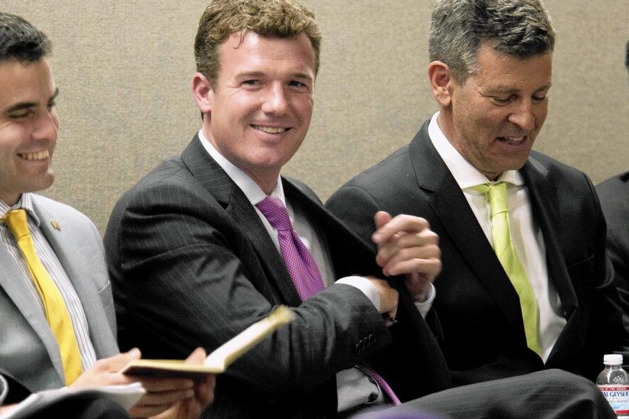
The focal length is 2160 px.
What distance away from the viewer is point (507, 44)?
614cm

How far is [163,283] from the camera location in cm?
488

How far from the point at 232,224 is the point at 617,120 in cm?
423

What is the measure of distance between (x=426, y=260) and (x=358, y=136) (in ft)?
8.79

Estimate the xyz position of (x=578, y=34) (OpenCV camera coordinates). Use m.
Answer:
(1.08, -0.71, 8.77)

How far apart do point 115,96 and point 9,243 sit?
217 cm

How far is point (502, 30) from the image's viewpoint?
6.18 metres

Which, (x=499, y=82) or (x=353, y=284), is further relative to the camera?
(x=499, y=82)

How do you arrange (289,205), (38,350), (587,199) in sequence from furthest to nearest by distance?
(587,199), (289,205), (38,350)

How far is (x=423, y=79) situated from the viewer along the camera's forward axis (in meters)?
8.06

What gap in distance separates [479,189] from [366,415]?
336 centimetres

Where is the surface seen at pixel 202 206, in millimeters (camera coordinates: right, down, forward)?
(-257, -6, 4970)

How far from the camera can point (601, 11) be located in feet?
29.0

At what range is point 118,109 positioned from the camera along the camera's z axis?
23.1 feet

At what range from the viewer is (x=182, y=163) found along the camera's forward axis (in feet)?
17.7

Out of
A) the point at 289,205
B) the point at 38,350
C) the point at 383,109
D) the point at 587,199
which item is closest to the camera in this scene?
the point at 38,350

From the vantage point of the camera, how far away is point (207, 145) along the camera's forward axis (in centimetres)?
545

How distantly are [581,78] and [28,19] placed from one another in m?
2.86

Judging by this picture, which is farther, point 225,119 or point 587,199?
point 587,199

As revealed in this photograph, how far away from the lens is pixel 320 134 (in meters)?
7.74

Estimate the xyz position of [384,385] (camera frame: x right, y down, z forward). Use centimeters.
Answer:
(17, 44, 535)

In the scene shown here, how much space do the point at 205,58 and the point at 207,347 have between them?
104 cm

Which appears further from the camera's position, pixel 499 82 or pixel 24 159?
pixel 499 82
